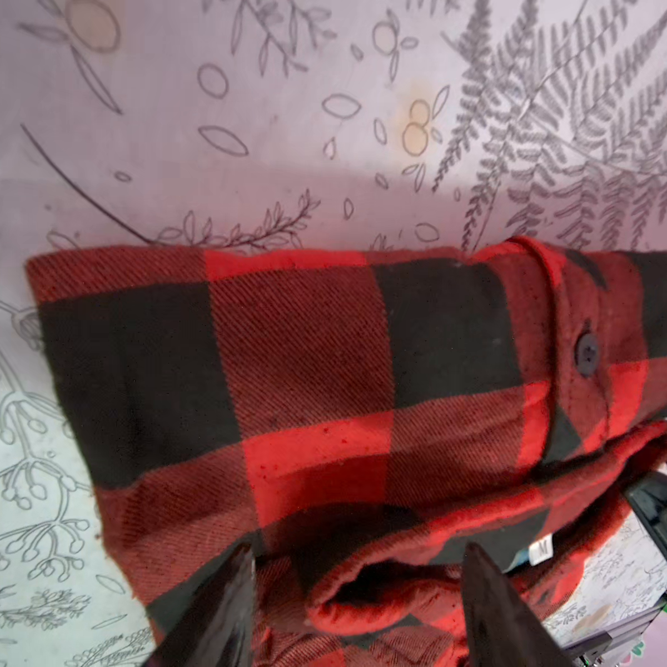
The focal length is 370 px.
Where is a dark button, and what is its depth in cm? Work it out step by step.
Location: (588, 341)
Endpoints: (587, 333), (587, 377)
Size in pixels = 377 - 333 = 44 px
Real size ~ 1.3 cm
Distance from the camera = focal length * real size / size in pixels = 370 * 1.3 / 44 = 10.9 cm
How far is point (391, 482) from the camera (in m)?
0.11
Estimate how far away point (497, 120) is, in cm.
12.1
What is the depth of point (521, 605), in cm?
7.1
